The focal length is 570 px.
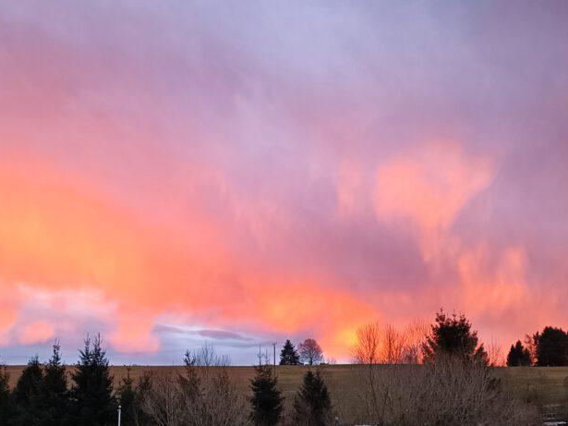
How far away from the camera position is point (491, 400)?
34.6m

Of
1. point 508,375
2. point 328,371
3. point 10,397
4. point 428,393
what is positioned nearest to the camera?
point 428,393

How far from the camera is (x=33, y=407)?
31.6 m

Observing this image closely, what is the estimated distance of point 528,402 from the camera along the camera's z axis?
183 feet

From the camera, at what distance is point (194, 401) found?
30.0m

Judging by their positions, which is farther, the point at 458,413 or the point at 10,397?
the point at 10,397

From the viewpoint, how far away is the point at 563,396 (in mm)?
70592

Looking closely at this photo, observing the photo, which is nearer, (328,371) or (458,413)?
(458,413)

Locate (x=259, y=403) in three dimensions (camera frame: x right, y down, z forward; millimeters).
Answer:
(-1728, 13538, 40713)

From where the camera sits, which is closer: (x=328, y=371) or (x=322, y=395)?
(x=322, y=395)

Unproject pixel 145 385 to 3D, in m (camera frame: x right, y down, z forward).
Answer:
(-9.81, 12.21, 40.14)

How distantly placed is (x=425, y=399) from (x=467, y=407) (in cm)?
234

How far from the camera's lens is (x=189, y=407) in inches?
1091

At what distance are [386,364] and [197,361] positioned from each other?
42.3 feet

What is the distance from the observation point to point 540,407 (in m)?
58.9

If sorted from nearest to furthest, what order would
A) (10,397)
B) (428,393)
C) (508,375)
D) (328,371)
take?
(428,393)
(10,397)
(508,375)
(328,371)

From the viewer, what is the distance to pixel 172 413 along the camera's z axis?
2934 centimetres

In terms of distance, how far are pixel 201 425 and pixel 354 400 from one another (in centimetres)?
1517

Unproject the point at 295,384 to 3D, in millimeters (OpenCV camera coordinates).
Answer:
(1408, 22441, 74927)

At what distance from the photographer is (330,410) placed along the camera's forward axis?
139 feet

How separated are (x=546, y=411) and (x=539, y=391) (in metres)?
9.82

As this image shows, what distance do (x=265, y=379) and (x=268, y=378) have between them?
376 mm

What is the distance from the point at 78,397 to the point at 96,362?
202 centimetres
